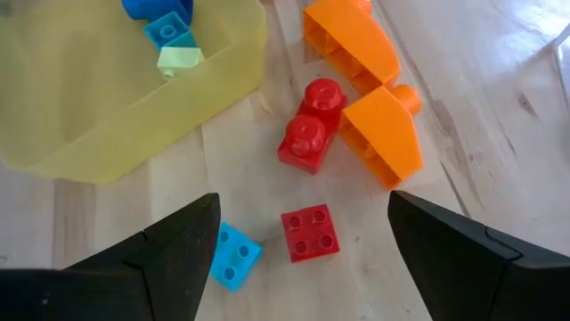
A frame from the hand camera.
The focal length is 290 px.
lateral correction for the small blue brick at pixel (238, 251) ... left
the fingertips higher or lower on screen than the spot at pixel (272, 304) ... higher
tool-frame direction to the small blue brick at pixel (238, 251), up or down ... down
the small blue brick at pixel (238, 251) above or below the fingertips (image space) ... below
